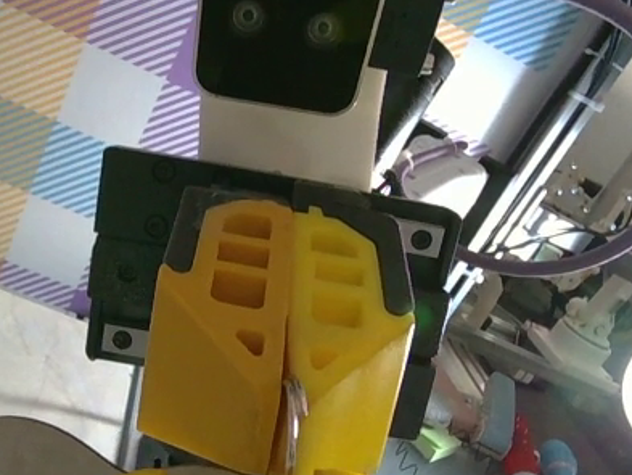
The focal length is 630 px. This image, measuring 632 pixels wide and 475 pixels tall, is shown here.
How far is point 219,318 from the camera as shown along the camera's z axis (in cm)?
10.9

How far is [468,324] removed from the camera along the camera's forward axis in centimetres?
125.2

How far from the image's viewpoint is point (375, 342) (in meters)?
0.114

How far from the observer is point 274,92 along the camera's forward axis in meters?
0.162

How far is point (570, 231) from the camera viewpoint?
2.444ft

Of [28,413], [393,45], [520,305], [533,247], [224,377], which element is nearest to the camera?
[224,377]

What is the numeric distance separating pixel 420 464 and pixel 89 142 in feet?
1.689

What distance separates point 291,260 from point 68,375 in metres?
0.492

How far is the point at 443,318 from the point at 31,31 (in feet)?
1.890

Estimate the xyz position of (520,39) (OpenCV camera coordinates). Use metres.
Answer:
(0.206, -0.201, 0.683)

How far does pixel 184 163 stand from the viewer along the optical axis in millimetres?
164

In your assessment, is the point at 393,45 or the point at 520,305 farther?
the point at 520,305

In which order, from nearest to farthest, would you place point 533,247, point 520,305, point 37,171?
point 37,171
point 533,247
point 520,305

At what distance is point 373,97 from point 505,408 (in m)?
0.789

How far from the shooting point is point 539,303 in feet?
4.544

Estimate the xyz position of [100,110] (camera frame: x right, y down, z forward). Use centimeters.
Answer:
(-22.5, -13.3, 64.4)

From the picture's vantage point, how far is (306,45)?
155mm

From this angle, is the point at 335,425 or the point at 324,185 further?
the point at 324,185

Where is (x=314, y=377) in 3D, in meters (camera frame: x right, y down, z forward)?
(0.000, 0.023, 0.103)

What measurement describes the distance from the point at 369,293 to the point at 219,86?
69 millimetres

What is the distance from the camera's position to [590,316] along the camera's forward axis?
4.331 feet

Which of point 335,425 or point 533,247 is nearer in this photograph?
point 335,425

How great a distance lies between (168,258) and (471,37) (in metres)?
0.619
